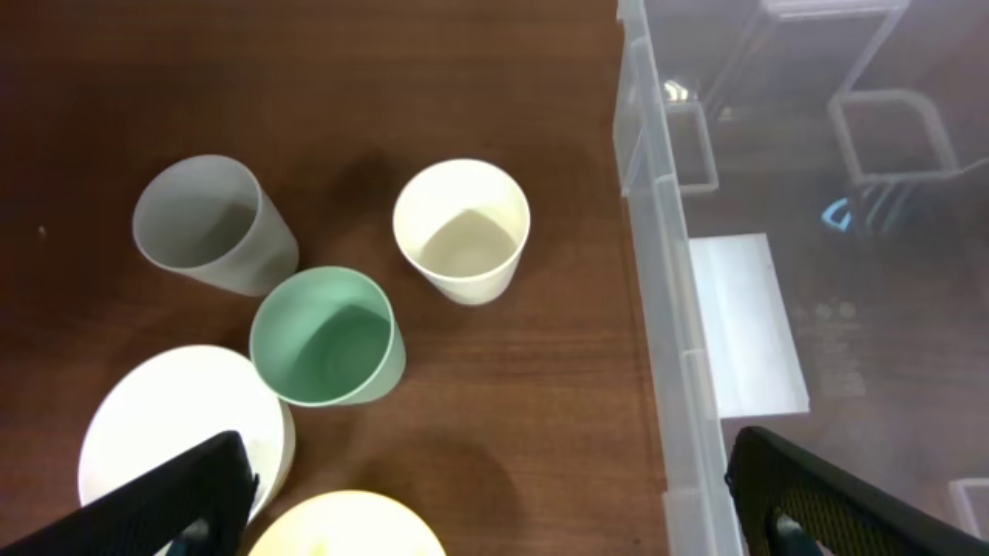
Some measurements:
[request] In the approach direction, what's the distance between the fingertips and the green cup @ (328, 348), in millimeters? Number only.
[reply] 215
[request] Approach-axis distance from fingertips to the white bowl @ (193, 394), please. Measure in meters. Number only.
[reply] 0.190
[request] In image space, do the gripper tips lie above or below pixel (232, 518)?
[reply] above
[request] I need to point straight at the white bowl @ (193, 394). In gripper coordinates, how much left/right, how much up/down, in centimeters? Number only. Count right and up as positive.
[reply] -19.9, -14.0
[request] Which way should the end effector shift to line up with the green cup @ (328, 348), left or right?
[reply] left
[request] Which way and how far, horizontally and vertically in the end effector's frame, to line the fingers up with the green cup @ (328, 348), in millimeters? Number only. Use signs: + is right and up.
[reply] -114, -120
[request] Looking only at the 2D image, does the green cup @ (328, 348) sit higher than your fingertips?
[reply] yes
